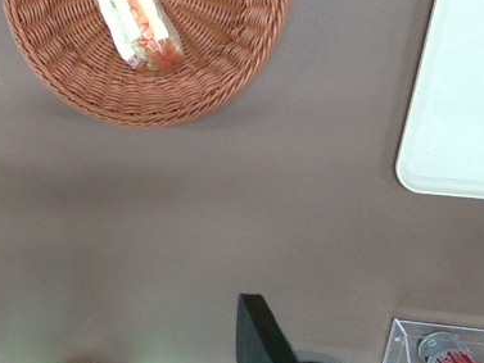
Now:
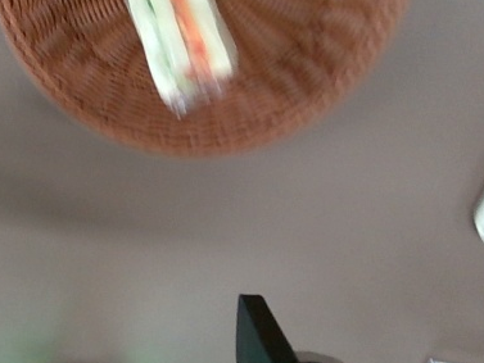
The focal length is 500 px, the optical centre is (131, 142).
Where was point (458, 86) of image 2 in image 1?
[356, 61]
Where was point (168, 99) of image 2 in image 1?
[127, 60]
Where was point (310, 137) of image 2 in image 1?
[252, 114]
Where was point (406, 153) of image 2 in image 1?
[329, 120]
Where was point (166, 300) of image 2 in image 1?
[157, 278]
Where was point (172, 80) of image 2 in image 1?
[130, 50]
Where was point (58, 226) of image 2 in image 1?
[61, 213]
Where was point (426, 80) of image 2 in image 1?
[331, 59]
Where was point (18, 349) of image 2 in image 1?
[31, 343]
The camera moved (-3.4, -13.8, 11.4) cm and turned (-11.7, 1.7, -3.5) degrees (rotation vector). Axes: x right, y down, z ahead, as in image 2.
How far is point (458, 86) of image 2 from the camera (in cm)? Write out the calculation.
Same point in image 1: (356, 61)
Lens distortion: small
With the camera's turn undone = (356, 61) rotated by (11.7, -1.7, 3.5) degrees = (358, -33)
Parallax in y = -33 − 86 = -119 px
Pixels from centre = -33 − 142 = -175 px
Depth = (focal length × move down − pixels from centre × move ahead) / parallax = (500 × (-13.8) − (-175) × 11.4) / (-119) = (-6900 − (-1995)) / (-119) = -4905 / (-119) = 41.2 cm
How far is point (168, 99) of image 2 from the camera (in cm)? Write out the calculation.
Same point in image 1: (127, 60)
Lens distortion: small
With the camera's turn undone = (127, 60) rotated by (11.7, -1.7, 3.5) degrees = (120, -51)
Parallax in y = -51 − 99 = -150 px
Pixels from centre = -51 − 142 = -193 px
Depth = (focal length × move down − pixels from centre × move ahead) / parallax = (500 × (-13.8) − (-193) × 11.4) / (-150) = (-6900 − (-2200.2)) / (-150) = -4699.8 / (-150) = 31.3 cm
